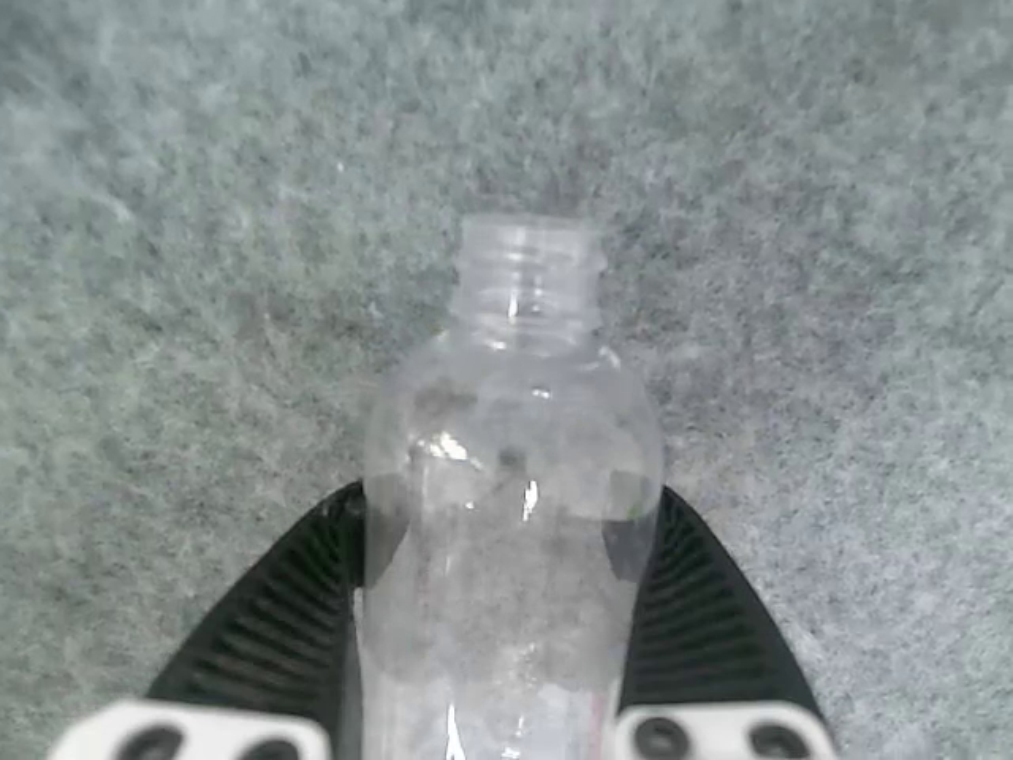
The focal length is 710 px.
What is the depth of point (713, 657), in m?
0.088
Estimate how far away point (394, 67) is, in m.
0.111
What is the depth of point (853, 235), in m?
0.129
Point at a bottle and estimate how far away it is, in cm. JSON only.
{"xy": [515, 436], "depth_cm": 12.1}
